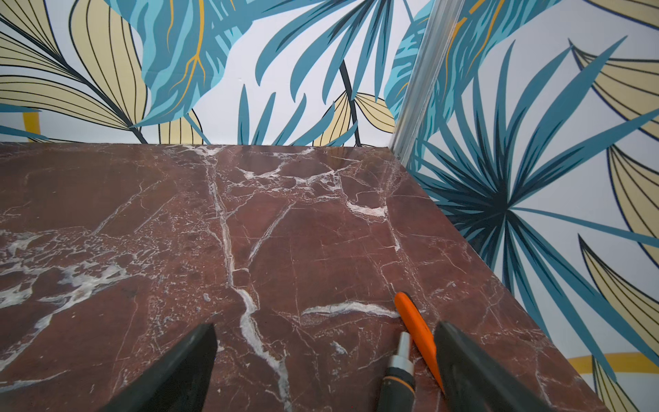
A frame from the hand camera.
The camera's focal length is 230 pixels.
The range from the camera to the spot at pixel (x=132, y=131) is 42.1 centimetres.
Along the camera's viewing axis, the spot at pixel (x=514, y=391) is 6.1 centimetres out.
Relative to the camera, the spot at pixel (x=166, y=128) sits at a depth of 43.2 centimetres.
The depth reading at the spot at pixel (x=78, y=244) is 24.9 centimetres.
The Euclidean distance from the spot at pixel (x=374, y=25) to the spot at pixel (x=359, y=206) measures 30.6 centimetres.
